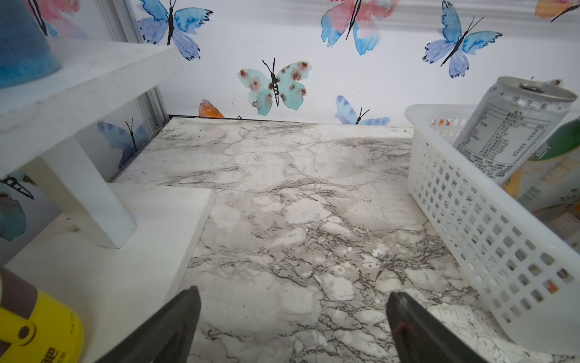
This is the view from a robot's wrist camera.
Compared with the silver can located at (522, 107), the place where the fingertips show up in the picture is lower.
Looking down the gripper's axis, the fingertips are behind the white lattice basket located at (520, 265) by 3.7 cm.
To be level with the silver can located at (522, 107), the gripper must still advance 11.3 cm.
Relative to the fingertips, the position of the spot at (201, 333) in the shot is lower.
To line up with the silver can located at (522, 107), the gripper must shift right.
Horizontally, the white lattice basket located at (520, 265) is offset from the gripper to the right.
